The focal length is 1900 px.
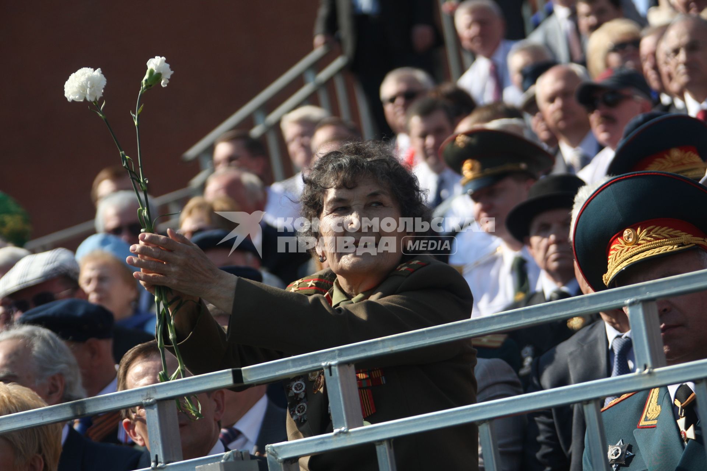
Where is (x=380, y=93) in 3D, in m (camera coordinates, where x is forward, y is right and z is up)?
(18.77, 0.27, 1.40)

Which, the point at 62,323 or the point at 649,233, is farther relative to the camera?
the point at 62,323

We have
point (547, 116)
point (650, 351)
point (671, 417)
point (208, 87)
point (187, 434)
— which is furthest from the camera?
point (208, 87)

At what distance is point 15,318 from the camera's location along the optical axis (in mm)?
9852

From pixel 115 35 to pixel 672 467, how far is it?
2104cm

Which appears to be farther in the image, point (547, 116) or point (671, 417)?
point (547, 116)

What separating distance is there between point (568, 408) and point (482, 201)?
158 inches

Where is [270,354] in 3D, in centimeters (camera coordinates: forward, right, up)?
(593, -26, -37)

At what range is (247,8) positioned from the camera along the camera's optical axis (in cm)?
2570

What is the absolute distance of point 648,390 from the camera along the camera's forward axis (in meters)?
5.30

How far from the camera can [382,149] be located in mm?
6406

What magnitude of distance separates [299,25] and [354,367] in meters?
21.1

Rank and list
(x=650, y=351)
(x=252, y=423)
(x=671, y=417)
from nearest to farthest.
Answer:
1. (x=650, y=351)
2. (x=671, y=417)
3. (x=252, y=423)

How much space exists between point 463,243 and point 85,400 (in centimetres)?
762

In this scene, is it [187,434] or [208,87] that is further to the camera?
[208,87]

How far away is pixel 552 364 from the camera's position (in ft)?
25.5

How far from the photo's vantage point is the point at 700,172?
7871 millimetres

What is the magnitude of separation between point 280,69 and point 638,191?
20.4 m

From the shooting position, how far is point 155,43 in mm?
25344

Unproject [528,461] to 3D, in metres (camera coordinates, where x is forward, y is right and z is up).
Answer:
(7.64, 0.70, -0.91)

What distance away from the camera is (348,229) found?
5840 millimetres

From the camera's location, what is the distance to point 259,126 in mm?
20578

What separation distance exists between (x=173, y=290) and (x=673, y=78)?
7.20 m
